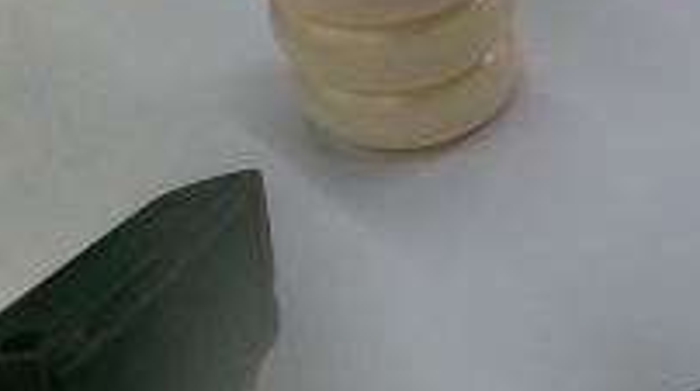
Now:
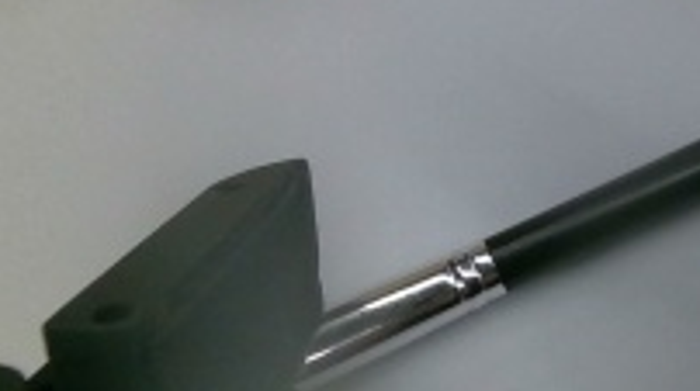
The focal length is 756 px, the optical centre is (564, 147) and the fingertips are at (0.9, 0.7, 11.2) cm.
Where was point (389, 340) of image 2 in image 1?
out of view
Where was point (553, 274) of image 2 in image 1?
out of view
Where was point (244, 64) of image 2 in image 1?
[416, 286]
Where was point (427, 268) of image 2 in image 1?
out of view
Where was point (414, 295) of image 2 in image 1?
out of view
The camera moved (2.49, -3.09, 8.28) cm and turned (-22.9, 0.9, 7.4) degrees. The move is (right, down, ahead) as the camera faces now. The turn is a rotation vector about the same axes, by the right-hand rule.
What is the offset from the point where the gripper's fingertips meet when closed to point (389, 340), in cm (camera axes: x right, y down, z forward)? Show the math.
Match in image 1: out of view, so can't triangulate
Depth ≈ 15.0 cm
Right of the camera = (x − centre x) × depth ÷ focal length = (389 − 564) × 15.0 ÷ 756 = -3.5 cm
Down from the camera = (y − centre y) × depth ÷ focal length = (340 − 147) × 15.0 ÷ 756 = 3.8 cm
Offset = (right, down, depth) − fingertips = (-3.5, 3.8, 15.0) − (0.9, 0.7, 11.2) = (-4.4, 3.1, 3.8) cm
Between the fingers? no
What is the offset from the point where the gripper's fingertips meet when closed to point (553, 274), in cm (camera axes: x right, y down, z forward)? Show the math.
Match in image 1: out of view, so can't triangulate
Depth ≈ 16.0 cm
Right of the camera = (x − centre x) × depth ÷ focal length = (553 − 564) × 16.0 ÷ 756 = -0.2 cm
Down from the camera = (y − centre y) × depth ÷ focal length = (274 − 147) × 16.0 ÷ 756 = 2.7 cm
Offset = (right, down, depth) − fingertips = (-0.2, 2.7, 16.0) − (0.9, 0.7, 11.2) = (-1.1, 2.0, 4.8) cm
Between the fingers? no
